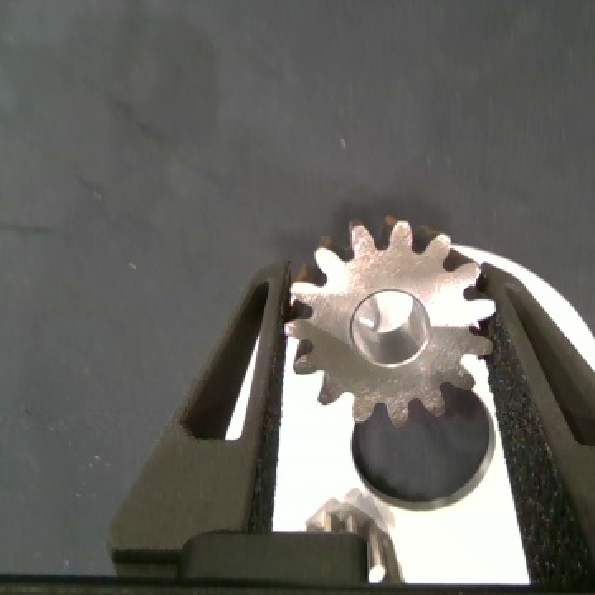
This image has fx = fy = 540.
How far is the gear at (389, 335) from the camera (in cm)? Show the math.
Physical size ≈ 3.8 cm
Edge pixels: (381, 402), (403, 221)
Size in the image = √((403 - 381)² + (402 - 221)²) = 182 px
Distance from the camera = focal length × physical size / size in the image = 540 × 3.8 / 182 = 11.3 cm
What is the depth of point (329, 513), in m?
0.190
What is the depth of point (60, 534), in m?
0.195
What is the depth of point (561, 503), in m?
0.073
